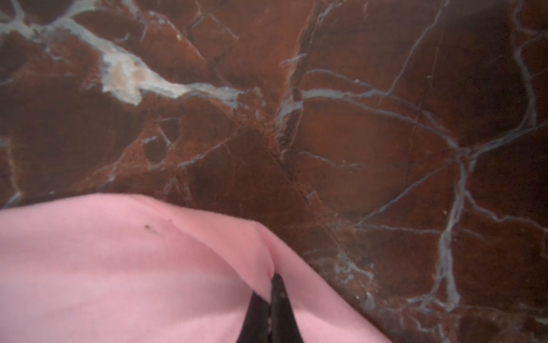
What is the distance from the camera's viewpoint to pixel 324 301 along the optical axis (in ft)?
0.325

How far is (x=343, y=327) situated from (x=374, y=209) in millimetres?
59

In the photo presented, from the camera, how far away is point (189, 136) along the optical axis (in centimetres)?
9.3

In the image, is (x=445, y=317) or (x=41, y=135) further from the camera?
(x=445, y=317)

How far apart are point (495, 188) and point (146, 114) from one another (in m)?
0.189

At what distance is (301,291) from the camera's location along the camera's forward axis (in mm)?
98

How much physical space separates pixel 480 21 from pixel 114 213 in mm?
209

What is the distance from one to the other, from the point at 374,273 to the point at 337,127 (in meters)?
0.076

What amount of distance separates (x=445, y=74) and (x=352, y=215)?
8.7 cm

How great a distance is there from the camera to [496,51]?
0.106 m

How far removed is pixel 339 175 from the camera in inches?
3.95

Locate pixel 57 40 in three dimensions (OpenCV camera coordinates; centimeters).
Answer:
(-9.5, -5.6, 8.7)

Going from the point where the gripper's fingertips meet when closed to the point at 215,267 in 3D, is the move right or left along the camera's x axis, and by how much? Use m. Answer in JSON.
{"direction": "left", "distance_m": 0.024}

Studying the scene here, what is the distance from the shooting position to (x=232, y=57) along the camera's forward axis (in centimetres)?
9.4

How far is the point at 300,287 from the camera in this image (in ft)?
0.322

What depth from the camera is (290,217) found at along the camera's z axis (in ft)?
0.324

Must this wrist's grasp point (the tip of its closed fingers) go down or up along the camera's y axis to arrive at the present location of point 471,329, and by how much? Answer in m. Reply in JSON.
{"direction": "down", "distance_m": 0.033}

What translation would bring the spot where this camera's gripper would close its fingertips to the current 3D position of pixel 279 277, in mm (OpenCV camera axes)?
(7, -4, -3)

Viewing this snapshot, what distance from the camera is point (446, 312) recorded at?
10.8cm

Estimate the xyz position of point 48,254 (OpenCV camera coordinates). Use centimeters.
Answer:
(-9.7, 3.4, 8.5)

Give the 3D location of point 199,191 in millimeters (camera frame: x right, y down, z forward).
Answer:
(-33, 9, 95)

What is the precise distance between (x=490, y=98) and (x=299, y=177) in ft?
0.376

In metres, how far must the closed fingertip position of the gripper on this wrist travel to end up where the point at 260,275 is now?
0.005
